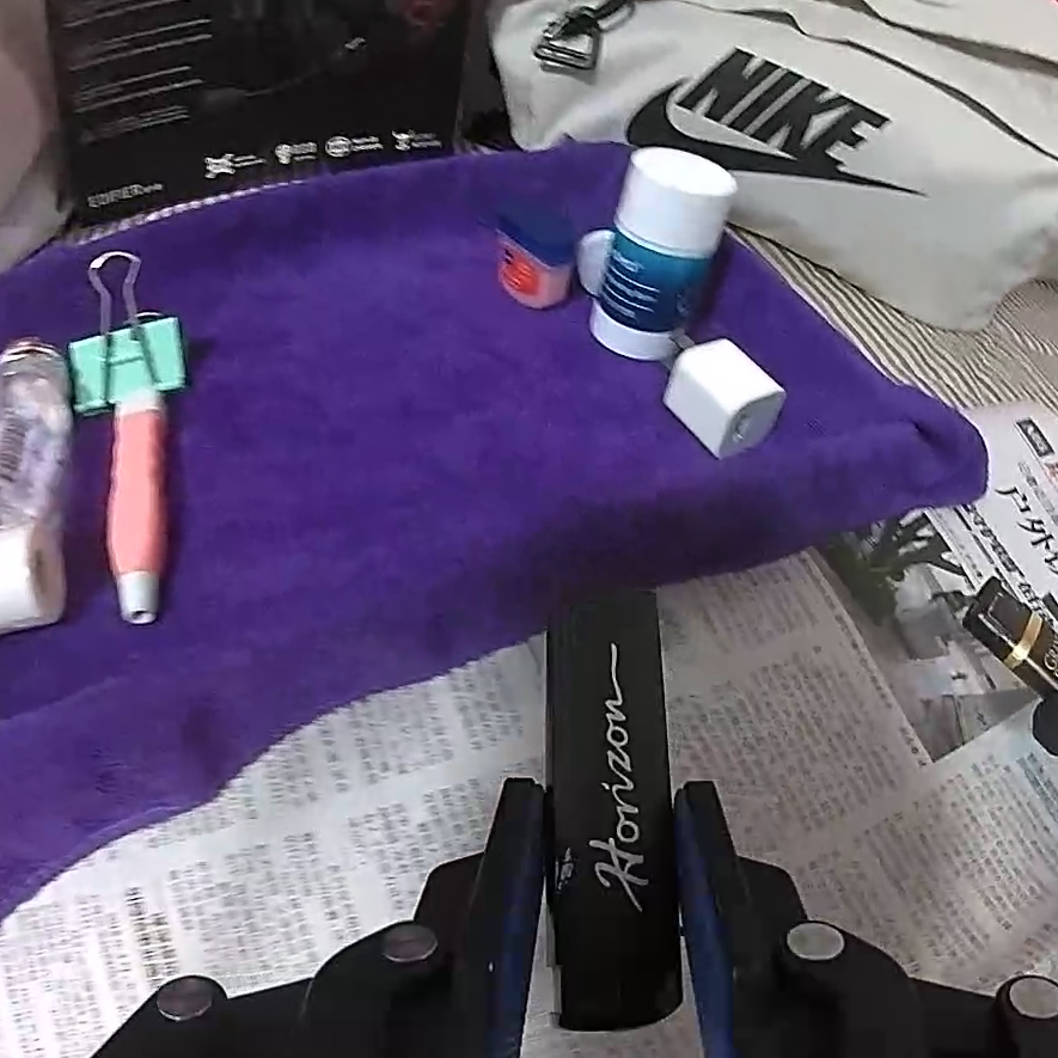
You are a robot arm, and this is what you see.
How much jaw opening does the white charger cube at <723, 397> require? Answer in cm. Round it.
About 4 centimetres, judging by the image.

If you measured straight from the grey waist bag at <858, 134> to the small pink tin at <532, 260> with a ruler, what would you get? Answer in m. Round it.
Close to 0.17 metres.

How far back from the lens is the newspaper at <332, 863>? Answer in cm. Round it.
That's 16 centimetres.

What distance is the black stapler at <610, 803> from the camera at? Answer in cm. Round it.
Looks like 12 centimetres.

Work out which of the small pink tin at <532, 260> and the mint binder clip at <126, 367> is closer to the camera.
the mint binder clip

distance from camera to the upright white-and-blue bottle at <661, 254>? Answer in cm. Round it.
Roughly 22 centimetres from the viewpoint.

